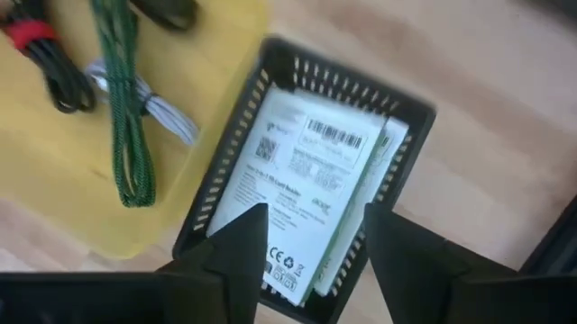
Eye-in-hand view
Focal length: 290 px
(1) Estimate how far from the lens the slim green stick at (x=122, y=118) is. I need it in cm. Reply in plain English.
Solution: Close to 21.2 cm.
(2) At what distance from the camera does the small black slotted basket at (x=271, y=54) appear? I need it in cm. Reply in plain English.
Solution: 17.4 cm or so.
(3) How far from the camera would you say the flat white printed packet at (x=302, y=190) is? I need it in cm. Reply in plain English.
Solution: 16.7 cm or so.
